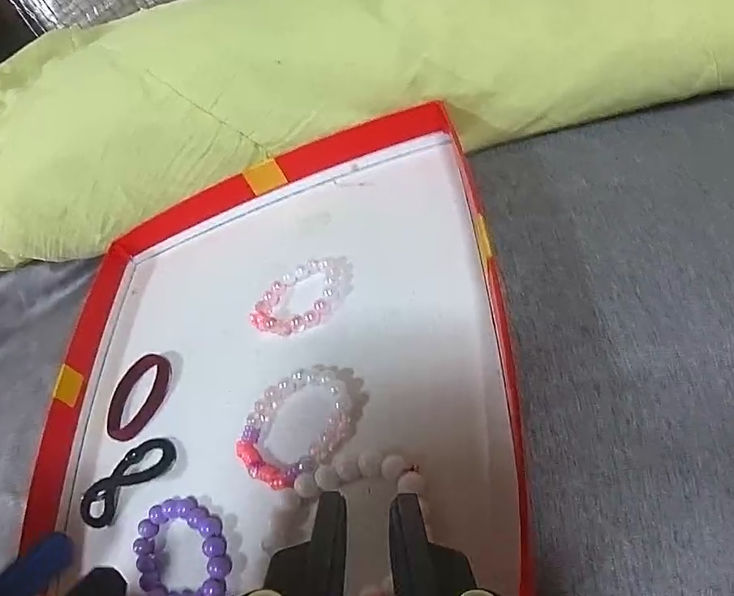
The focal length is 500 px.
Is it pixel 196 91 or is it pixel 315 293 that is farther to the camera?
pixel 196 91

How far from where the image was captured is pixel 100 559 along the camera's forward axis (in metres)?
0.21

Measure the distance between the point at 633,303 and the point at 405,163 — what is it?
16.1cm

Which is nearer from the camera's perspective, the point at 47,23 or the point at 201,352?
the point at 201,352

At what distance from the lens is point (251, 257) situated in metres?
0.30

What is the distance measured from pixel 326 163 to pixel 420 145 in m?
0.06

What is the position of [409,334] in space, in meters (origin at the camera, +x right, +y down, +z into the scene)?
(0.019, 0.016, 0.214)

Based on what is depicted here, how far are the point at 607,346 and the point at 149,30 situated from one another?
1.196ft

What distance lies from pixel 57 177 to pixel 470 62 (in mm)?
309

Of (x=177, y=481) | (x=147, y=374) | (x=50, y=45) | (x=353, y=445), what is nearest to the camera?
(x=353, y=445)

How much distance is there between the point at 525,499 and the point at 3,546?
348mm

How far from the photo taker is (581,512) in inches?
5.75

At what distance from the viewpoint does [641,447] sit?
0.499ft

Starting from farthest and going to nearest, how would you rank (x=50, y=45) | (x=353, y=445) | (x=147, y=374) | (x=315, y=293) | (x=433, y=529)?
(x=50, y=45) > (x=147, y=374) > (x=315, y=293) > (x=353, y=445) > (x=433, y=529)

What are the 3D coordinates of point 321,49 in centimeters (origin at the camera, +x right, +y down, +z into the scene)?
(-2.7, -15.3, 27.7)

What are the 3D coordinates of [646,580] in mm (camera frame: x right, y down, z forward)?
(91, 86, 122)

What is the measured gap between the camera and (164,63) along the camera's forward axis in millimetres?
296

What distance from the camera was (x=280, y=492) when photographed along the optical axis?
0.19 m

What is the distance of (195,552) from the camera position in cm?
19.0

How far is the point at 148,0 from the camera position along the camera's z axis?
2.473ft

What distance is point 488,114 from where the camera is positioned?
0.28 m

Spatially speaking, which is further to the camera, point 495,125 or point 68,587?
point 495,125

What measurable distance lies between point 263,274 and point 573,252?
0.553 feet
